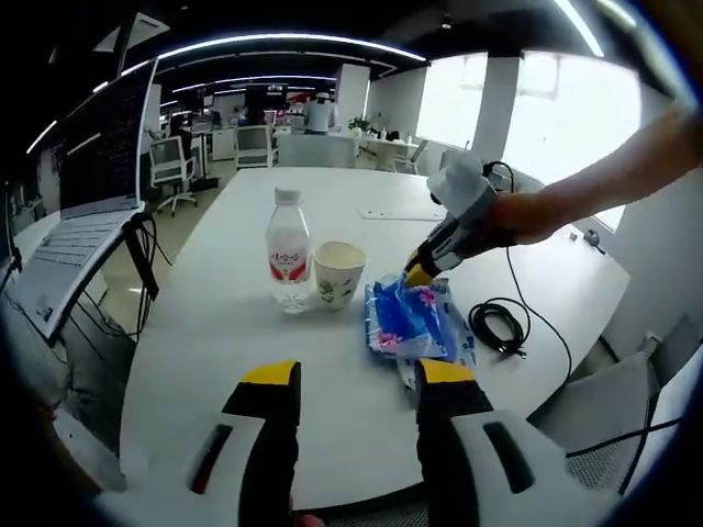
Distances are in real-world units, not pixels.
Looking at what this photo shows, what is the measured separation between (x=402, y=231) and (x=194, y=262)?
1.609 feet

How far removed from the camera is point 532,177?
201.6cm

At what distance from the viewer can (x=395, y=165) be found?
9.899ft

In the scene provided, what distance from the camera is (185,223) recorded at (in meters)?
1.981

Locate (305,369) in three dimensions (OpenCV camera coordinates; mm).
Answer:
(-62, 127, 248)

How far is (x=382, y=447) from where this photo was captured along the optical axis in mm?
179

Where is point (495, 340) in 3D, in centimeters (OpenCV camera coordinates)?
(21.3, 12.3, 29.9)

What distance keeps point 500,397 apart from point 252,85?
148.00 inches

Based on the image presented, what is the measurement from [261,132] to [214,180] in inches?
51.88

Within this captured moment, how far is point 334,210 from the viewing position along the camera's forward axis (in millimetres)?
644

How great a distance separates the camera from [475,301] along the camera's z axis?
39.0 cm

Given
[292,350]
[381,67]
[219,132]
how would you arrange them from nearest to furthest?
[292,350], [219,132], [381,67]

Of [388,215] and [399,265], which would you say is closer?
[399,265]

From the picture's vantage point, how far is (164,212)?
7.059ft

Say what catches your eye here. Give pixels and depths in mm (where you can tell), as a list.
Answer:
- cup (338, 272): 292 mm
- tissue pack (409, 318): 295 mm
- white strip (401, 216): 665 mm
- coiled black cable (500, 326)
- laptop (77, 209)

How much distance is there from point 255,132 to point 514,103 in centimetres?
322.1

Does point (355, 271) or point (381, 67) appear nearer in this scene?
point (355, 271)

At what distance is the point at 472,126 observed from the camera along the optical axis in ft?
9.127
